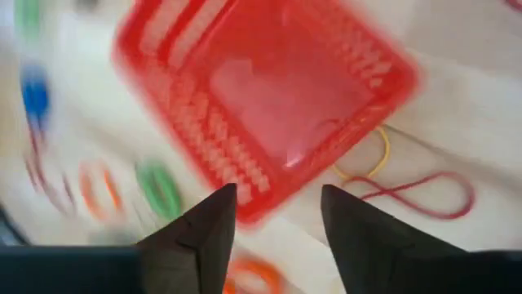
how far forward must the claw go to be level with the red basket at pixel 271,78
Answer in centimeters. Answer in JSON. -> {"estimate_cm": 10}
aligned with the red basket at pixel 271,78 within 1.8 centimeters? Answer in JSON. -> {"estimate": false}
